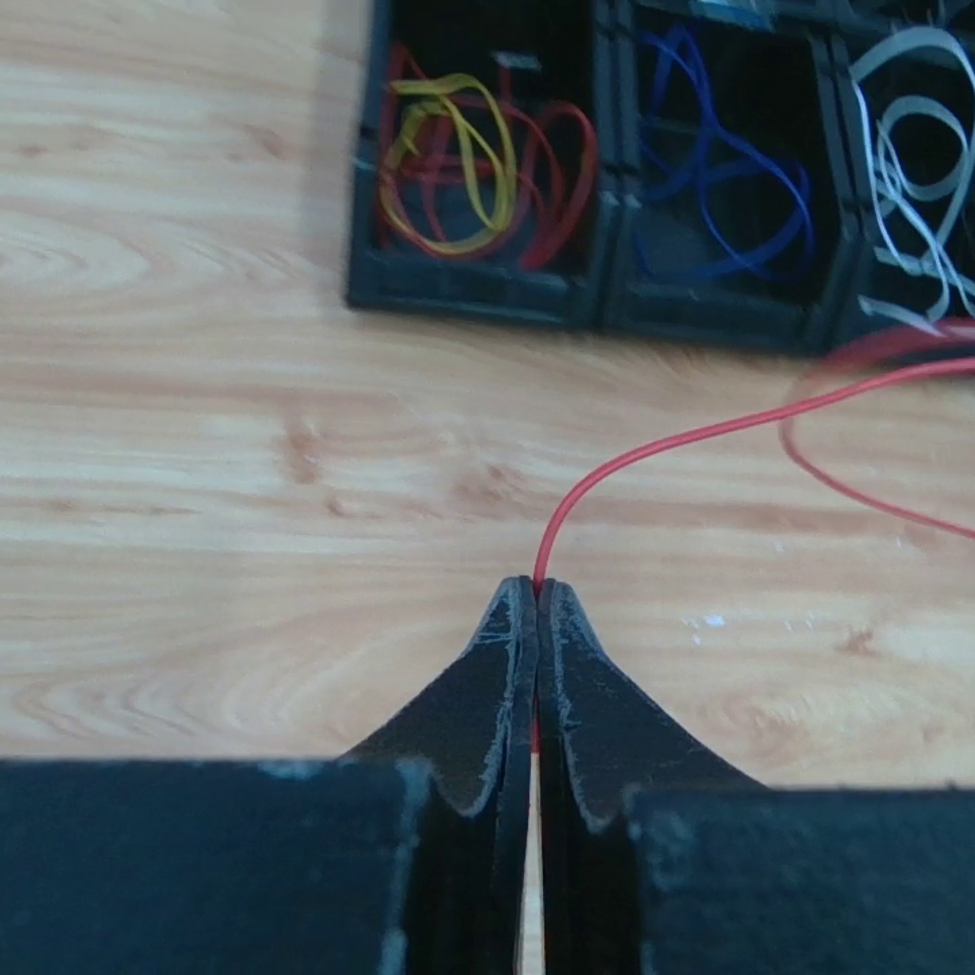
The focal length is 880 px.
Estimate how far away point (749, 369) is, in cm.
47.9
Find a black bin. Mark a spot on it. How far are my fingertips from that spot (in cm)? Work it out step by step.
Where the fingertips would meet: pixel (538, 608), depth ≈ 14.9 cm
Black bin: pixel (515, 42), depth ≈ 47.5 cm
Forward = object depth − fingertip depth = 47.5 − 14.9 = 32.6 cm
Right of the fingertips ≈ -1.4 cm
Down from the fingertips ≈ -26.5 cm
Total distance = √(forward² + right² + down²) = √(32.6² + (-1.4)² + (-26.5)²) = 42.0 cm
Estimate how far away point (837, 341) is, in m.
0.45
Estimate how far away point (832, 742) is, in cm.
41.0
